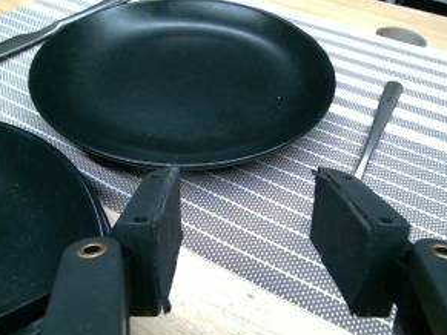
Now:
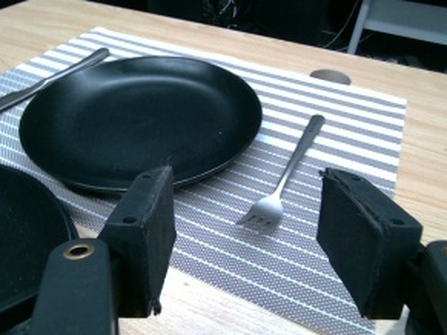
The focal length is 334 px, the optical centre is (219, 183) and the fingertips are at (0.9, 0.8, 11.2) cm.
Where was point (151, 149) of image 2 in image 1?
[194, 114]
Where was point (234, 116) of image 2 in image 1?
[295, 77]
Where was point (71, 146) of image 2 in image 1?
[94, 105]
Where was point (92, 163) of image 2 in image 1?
[121, 128]
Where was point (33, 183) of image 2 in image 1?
[46, 151]
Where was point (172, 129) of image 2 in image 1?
[219, 90]
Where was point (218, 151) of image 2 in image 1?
[279, 120]
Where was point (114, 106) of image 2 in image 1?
[145, 58]
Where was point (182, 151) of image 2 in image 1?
[233, 118]
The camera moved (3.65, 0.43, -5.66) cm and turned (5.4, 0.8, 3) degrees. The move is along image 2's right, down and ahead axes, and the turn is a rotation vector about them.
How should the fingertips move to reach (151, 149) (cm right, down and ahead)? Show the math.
In image 1: (194, 114)
Lens distortion: small
Corrected for the turn = (194, 114) rotated by (-5.4, -0.8, -3) degrees = (187, 148)
Parallax in x = 187 - 151 = 36 px
Pixels from centre = 187 - 219 = -32 px
Depth = (focal length × move right - pixels from centre × move ahead) / parallax = (334 × 3.65 - (-32) × (-5.66)) / 36 = (1219.1 - 181.12) / 36 = 1037.98 / 36 = 28.8 cm
Right of the camera = (x - centre x) × depth / focal length = (151 - 219) × 28.8 / 334 = -5.9 cm
Down from the camera = (y - centre y) × depth / focal length = (149 - 183) × 28.8 / 334 = -2.9 cm
From the fingertips = (right, down, depth) - fingertips = (-5.9, -2.9, 28.8) - (0.9, 0.8, 11.2) = (-6.8, -3.7, 17.6) cm
Between the fingers? no
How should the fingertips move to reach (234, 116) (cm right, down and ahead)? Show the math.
In image 1: (295, 77)
Lens distortion: small
Corrected for the turn = (295, 77) rotated by (-5.4, -0.8, -3) degrees = (284, 107)
Parallax in x = 284 - 234 = 50 px
Pixels from centre = 284 - 219 = 65 px
Depth = (focal length × move right - pixels from centre × move ahead) / parallax = (334 × 3.65 - 65 × (-5.66)) / 50 = (1219.1 - (-367.9)) / 50 = 1587 / 50 = 31.7 cm
Right of the camera = (x - centre x) × depth / focal length = (234 - 219) × 31.7 / 334 = 1.4 cm
Down from the camera = (y - centre y) × depth / focal length = (116 - 183) × 31.7 / 334 = -6.4 cm
From the fingertips = (right, down, depth) - fingertips = (1.4, -6.4, 31.7) - (0.9, 0.8, 11.2) = (0.5, -7.2, 20.5) cm
Between the fingers? no
